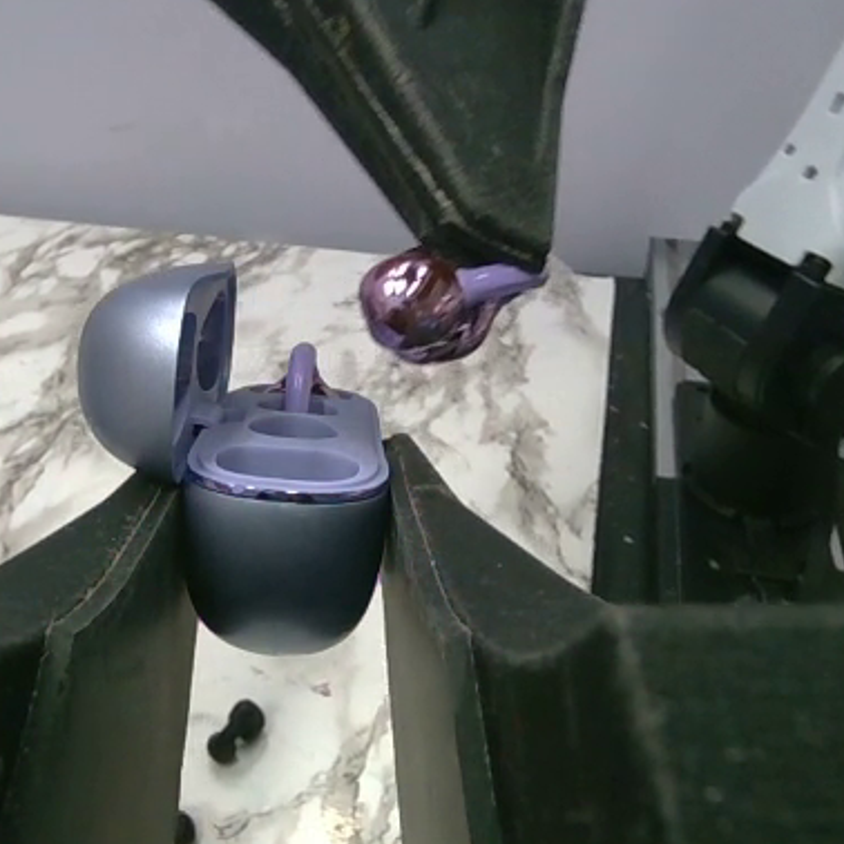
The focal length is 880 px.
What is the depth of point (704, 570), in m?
0.422
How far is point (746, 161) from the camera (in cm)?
66.3
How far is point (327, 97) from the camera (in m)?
0.122
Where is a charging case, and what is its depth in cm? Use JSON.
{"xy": [282, 572], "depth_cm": 10.7}
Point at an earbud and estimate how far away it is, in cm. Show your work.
Pixel: (418, 302)
Opposite edges: (437, 363), (455, 266)
Apparent size = sqrt((455 - 437)^2 + (363 - 266)^2) = 99 px
Actual size ≈ 1.2 cm
Depth = focal length * actual size / apparent size = 880 * 1.2 / 99 = 10.7 cm
